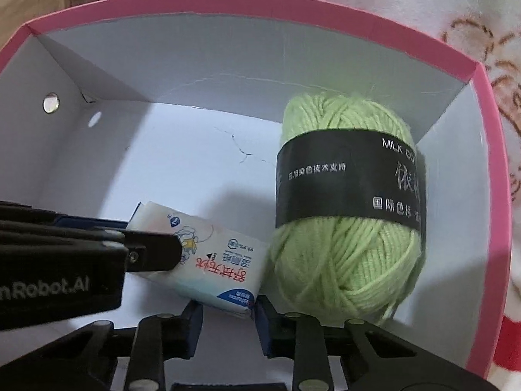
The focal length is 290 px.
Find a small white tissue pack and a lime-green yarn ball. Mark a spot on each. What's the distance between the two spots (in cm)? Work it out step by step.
Small white tissue pack: pixel (214, 265), depth ~ 14.7 cm
Lime-green yarn ball: pixel (345, 257), depth ~ 10.6 cm
Difference across the image ~ 5.3 cm
Depth difference = 14.7 - 10.6 = 4.1 cm
Straight-line distance = sqrt(difference across the image**2 + depth difference**2) = sqrt(5.3**2 + 4.1**2) = 6.7 cm
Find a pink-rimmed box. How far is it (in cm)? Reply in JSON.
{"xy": [229, 3], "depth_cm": 10.1}
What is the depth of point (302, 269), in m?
0.120
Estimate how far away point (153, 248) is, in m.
0.127
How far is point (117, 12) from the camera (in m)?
0.117
